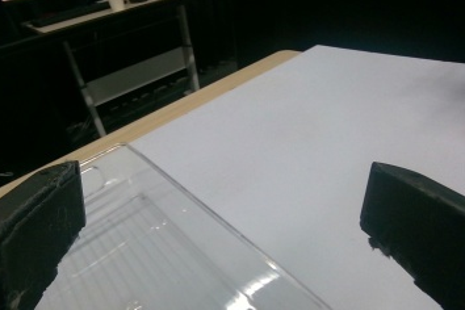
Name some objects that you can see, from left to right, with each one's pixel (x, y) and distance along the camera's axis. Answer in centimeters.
- black keyboard: [80, 11]; 131.8 cm
- clear plastic tray: [146, 242]; 29.2 cm

